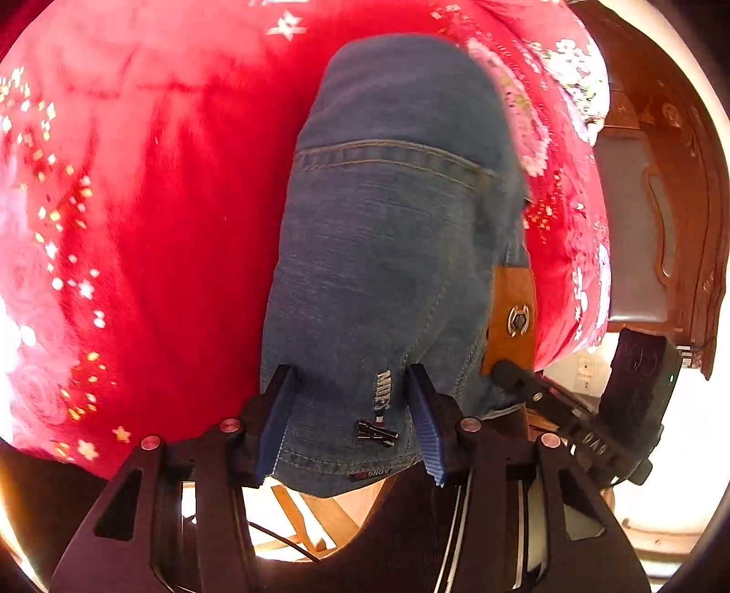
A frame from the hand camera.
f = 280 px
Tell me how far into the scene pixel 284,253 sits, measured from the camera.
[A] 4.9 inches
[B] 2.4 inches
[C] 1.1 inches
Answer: A
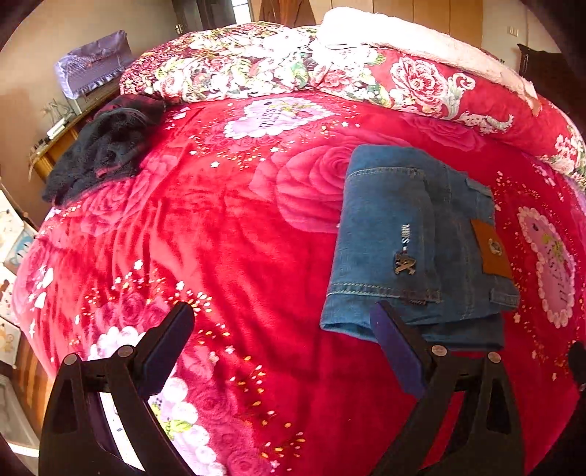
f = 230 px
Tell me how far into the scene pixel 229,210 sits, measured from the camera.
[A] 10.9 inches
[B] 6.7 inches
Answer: A
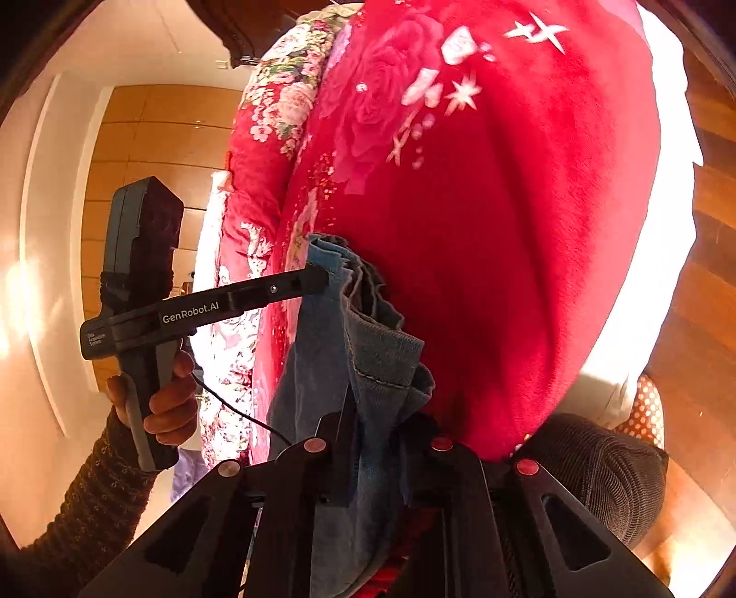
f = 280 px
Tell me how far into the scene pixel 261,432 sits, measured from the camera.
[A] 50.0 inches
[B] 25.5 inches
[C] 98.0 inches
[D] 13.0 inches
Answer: B
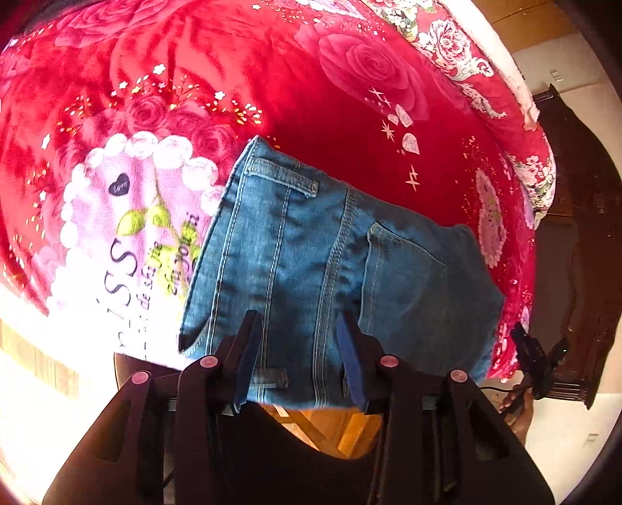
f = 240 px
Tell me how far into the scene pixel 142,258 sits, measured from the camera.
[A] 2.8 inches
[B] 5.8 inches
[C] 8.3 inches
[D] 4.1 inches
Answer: B
